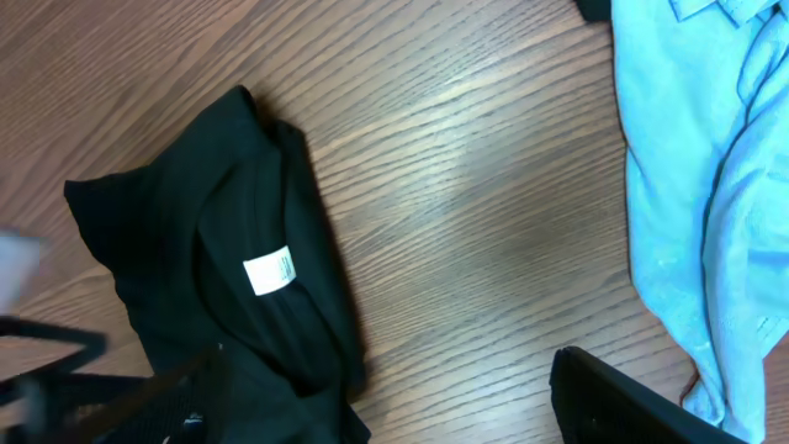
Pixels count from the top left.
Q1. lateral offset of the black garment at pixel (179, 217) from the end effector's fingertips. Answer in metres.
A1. 0.165 m to the left

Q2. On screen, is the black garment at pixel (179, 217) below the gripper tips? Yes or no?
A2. no

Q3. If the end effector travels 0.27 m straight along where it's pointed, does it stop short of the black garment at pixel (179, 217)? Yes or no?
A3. no

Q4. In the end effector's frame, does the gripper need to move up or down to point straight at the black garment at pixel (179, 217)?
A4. down

